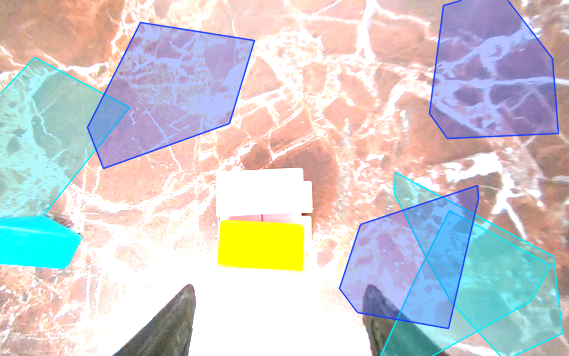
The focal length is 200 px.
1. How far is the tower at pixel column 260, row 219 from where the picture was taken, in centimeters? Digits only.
15.1
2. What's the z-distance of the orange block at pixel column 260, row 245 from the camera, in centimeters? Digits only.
13.5
